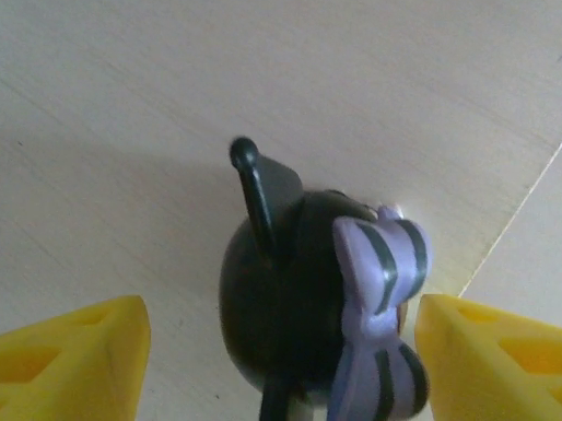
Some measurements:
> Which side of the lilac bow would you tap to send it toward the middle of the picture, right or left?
Right
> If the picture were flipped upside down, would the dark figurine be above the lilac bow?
No
